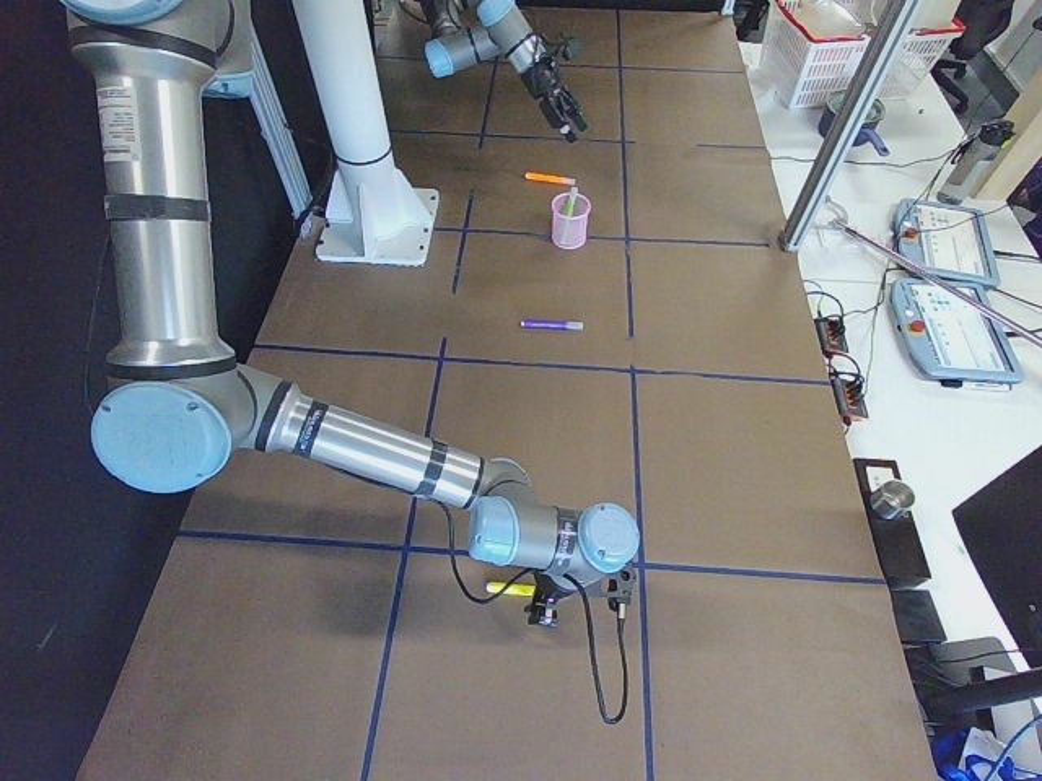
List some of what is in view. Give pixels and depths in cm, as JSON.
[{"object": "long metal rod", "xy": [862, 238], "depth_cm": 159.7}, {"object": "grey water bottle", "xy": [963, 173], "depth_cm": 162.7}, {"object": "white red plastic basket", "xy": [814, 51], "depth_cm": 179.4}, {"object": "black box under cup", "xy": [899, 544], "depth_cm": 106.8}, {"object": "aluminium frame post", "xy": [888, 31], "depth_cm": 102.7}, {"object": "pink mesh pen holder", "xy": [569, 222], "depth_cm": 141.1}]
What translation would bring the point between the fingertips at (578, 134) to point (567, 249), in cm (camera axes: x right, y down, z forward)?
-1.4, 22.3, 13.3
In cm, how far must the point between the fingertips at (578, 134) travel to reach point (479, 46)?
28.6
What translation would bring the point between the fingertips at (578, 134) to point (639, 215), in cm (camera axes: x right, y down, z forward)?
17.2, 12.1, 20.7
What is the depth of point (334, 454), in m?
0.762
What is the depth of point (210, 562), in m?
1.012
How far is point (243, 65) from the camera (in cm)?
67.2
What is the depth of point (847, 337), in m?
1.380
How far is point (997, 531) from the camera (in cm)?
91.8
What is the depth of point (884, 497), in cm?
108.4
